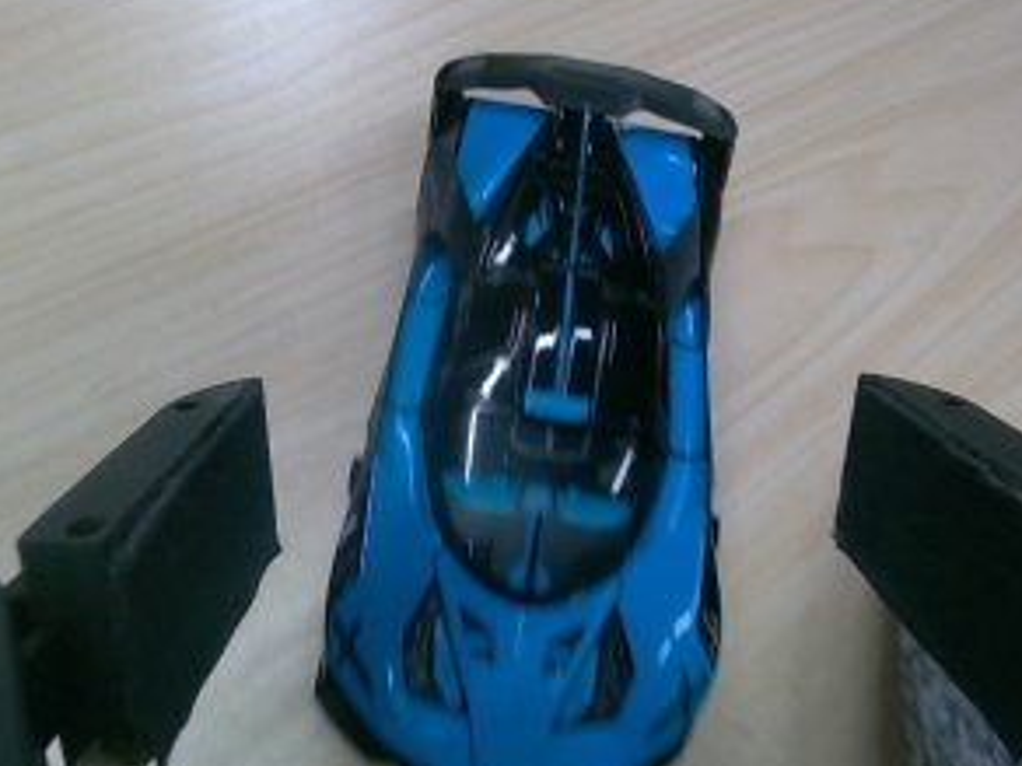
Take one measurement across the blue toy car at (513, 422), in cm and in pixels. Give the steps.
True size ≈ 6.3 cm
Opposite edges: (375, 408), (710, 443)
Size in the image = sqrt((710 - 375)^2 + (443 - 408)^2) = 337 px
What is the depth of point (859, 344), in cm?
18.8
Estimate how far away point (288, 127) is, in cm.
19.9
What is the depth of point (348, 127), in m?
0.20
